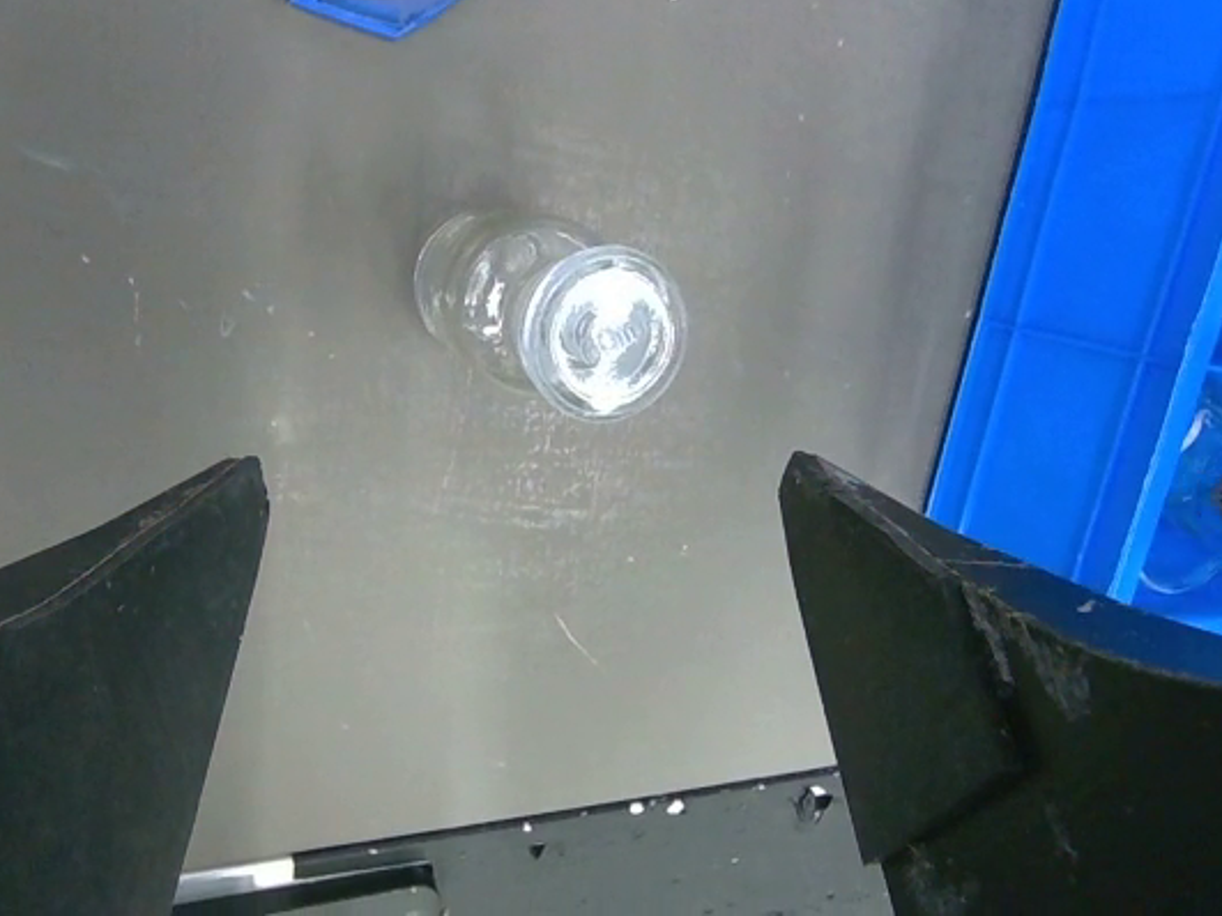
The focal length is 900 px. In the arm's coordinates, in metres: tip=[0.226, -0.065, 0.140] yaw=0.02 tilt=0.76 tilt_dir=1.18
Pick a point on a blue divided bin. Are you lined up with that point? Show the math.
Blue divided bin: pixel (1108, 318)
Going straight down, the gripper lands at: (374, 355)
Error right in the picture ~ 0.232 m
Error up in the picture ~ 0.004 m
Picture right, in the arm's axes = (cos(yaw), sin(yaw)) = (cos(0.02), sin(0.02)) = (1.000, 0.020)
Picture up, in the arm's axes = (-sin(yaw), cos(yaw)) = (-0.020, 1.000)
Move = error right * picture right + error up * picture up = 0.232 * (1.000, 0.020) + 0.004 * (-0.020, 1.000) = (0.232, 0.009) m
Goal = tip + move = (0.226, -0.065) + (0.232, 0.009) = (0.458, -0.056) m
Length of the move = sqrt(0.232**2 + 0.009**2) = 0.232 m
Lined up (within 0.02 m)? 0.232 >= 0.02, so no
